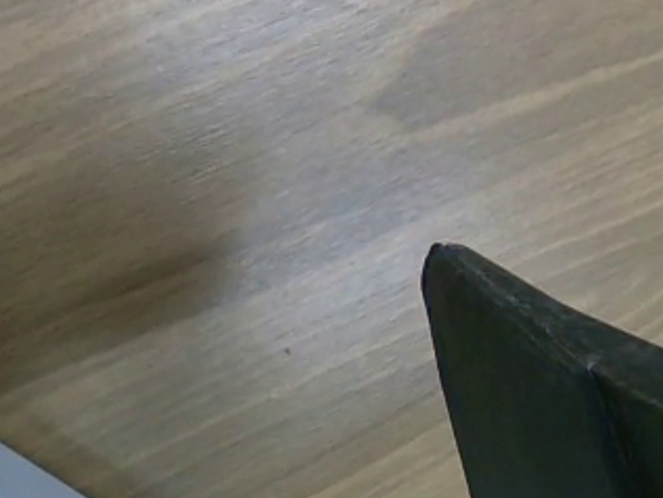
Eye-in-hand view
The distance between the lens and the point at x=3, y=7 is 16 cm.
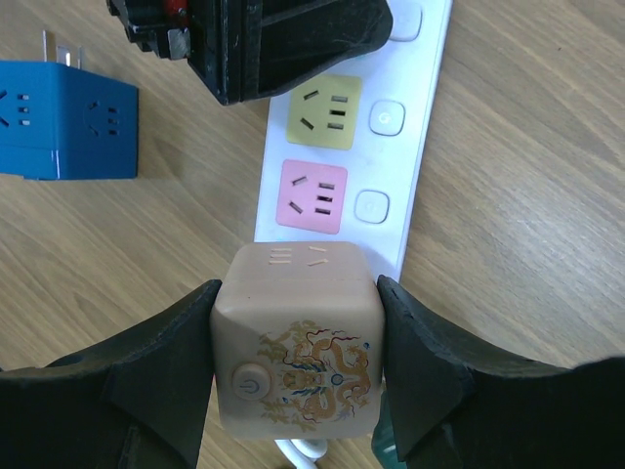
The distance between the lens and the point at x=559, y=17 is 17 cm.
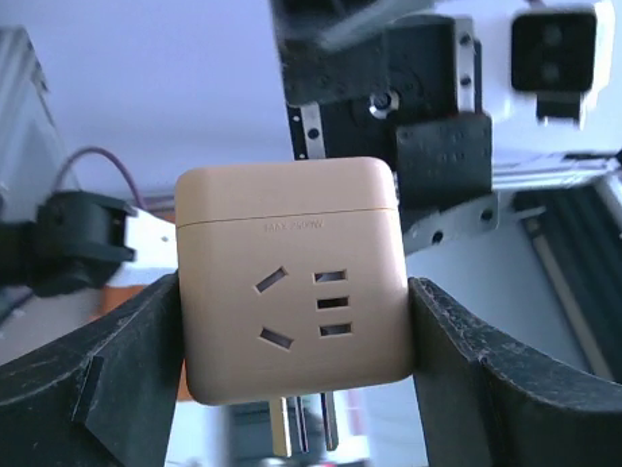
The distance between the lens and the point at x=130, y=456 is 10 cm.
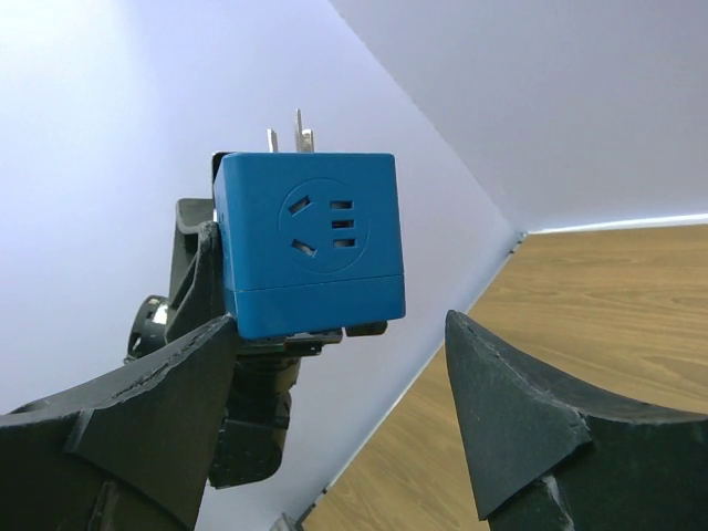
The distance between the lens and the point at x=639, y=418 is 6 cm.
